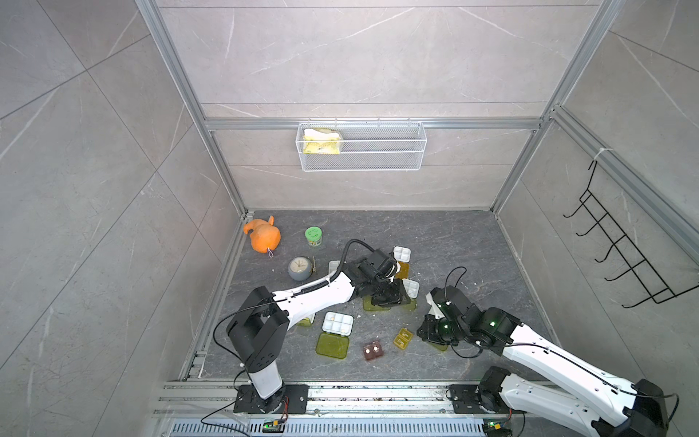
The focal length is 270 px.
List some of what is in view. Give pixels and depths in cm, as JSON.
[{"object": "green lidded round jar", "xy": [313, 234], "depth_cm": 107.6}, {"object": "orange plush toy", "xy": [265, 236], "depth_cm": 103.0}]
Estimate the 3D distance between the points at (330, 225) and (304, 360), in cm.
55.9
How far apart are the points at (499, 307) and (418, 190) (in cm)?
56.6
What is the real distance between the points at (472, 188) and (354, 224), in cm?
54.9
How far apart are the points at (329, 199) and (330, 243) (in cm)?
22.4
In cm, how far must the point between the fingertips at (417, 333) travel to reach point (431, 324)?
10.4
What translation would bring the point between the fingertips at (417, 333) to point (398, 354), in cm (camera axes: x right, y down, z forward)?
-4.5, 9.3, 6.5
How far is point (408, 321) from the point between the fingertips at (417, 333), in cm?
12.5
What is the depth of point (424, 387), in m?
0.784
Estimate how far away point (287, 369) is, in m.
0.810
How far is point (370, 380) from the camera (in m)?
0.798
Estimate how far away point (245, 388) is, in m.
0.777
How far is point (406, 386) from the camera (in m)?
0.784
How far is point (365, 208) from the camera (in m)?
1.246
